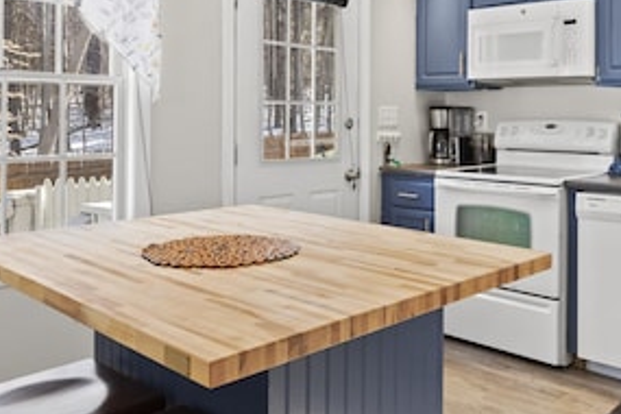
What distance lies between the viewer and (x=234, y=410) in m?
1.49

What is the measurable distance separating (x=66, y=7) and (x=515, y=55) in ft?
7.19

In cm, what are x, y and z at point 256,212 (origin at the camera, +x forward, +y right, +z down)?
(237, -17, 1)

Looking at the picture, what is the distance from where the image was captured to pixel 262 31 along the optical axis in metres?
3.39

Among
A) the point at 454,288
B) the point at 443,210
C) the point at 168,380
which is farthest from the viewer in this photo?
the point at 443,210

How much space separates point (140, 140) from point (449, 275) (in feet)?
6.54

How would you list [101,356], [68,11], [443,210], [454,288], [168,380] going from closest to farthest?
[454,288] < [168,380] < [101,356] < [68,11] < [443,210]

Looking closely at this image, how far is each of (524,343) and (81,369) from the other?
7.07 ft

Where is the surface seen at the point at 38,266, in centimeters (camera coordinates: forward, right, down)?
(164, -58, 12)

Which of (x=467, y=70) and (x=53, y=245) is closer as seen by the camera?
(x=53, y=245)

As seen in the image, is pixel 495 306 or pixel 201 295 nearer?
pixel 201 295

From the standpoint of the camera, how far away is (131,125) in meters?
3.05

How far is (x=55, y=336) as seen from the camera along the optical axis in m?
2.94

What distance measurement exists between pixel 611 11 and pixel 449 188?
1.24 metres

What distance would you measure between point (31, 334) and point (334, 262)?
1736 millimetres

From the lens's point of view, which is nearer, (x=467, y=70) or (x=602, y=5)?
(x=602, y=5)

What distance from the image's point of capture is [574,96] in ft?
11.8

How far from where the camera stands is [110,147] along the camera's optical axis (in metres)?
3.07

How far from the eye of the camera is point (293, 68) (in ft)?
11.7

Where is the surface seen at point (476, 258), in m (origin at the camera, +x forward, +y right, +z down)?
(1.53, 0.39, 0.12)

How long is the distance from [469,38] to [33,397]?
2.88 metres

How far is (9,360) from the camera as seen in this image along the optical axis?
9.37 ft

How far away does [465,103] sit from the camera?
4.25 metres
